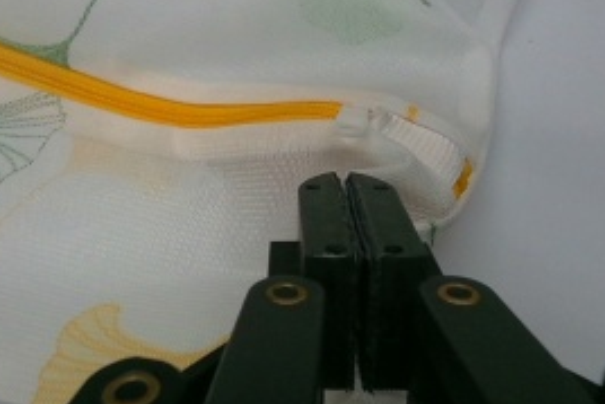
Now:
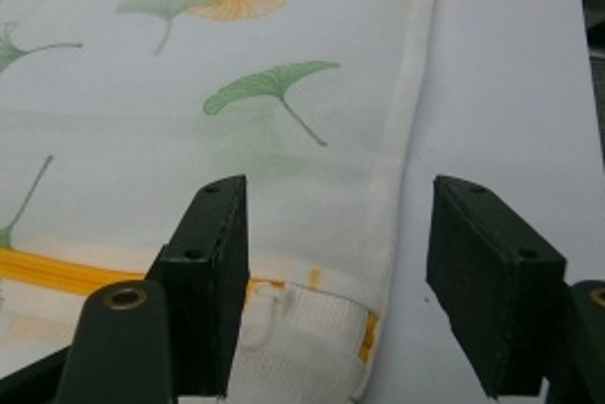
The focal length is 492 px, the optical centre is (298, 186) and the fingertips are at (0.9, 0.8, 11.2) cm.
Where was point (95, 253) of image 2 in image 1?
[167, 85]
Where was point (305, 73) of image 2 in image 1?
out of view
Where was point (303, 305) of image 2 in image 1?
[400, 128]
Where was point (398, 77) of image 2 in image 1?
out of view
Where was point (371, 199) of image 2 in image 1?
[470, 68]
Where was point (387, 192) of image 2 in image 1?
[487, 63]
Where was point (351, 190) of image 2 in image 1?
[451, 54]
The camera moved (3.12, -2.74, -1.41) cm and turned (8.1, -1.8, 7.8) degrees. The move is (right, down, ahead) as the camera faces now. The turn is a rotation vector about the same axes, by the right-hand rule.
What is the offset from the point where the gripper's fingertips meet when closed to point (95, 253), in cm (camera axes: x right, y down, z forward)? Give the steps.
Same point in image 1: (167, 85)
Lens distortion: small
Without the rotation = (167, 85) rotated by (-8.1, 1.8, -7.8) degrees = (178, 173)
Disparity in x = 178 - 95 = 83 px
Pixels from centre = 178 - 298 = -120 px
Depth = (focal length × move right - pixels from centre × move ahead) / disparity = (492 × 3.12 - (-120) × (-1.41)) / 83 = (1535.04 - 169.2) / 83 = 1365.84 / 83 = 16.5 cm
Right of the camera = (x - centre x) × depth / focal length = (95 - 298) × 16.5 / 492 = -6.8 cm
Down from the camera = (y - centre y) × depth / focal length = (253 - 186) × 16.5 / 492 = 2.2 cm
Offset = (right, down, depth) - fingertips = (-6.8, 2.2, 16.5) - (0.9, 0.8, 11.2) = (-7.7, 1.4, 5.3) cm
Between the fingers? no
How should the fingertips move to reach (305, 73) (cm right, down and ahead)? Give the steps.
Same point in image 1: out of view, so can't triangulate
Depth by eye ≈ 21.3 cm
Right of the camera = (x - centre x) × depth / focal length = (305 - 298) × 21.3 / 492 = 0.3 cm
Down from the camera = (y - centre y) × depth / focal length = (73 - 186) × 21.3 / 492 = -4.9 cm
Offset = (right, down, depth) - fingertips = (0.3, -4.9, 21.3) - (0.9, 0.8, 11.2) = (-0.6, -5.7, 10.1) cm
Between the fingers? no
